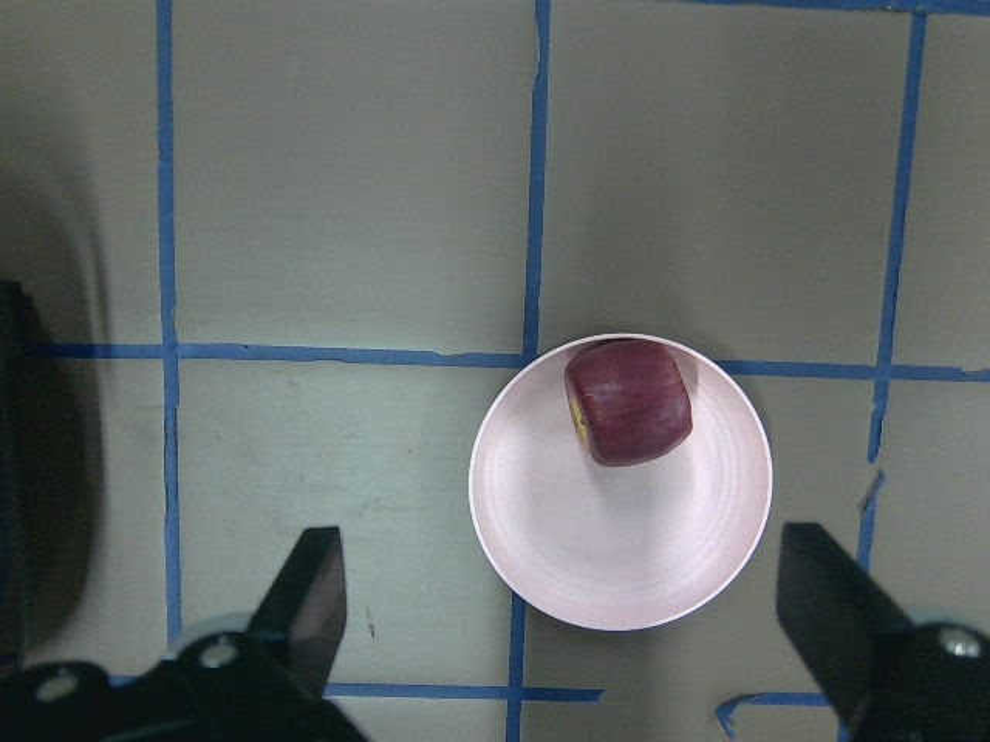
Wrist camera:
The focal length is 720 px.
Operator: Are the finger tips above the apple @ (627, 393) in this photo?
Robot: No
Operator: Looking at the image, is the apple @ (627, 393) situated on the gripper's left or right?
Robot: Right
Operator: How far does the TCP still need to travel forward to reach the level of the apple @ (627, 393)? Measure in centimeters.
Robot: 25.8 centimeters
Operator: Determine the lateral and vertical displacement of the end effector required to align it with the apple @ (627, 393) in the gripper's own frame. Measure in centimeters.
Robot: 5.1 centimeters right, 2.9 centimeters down
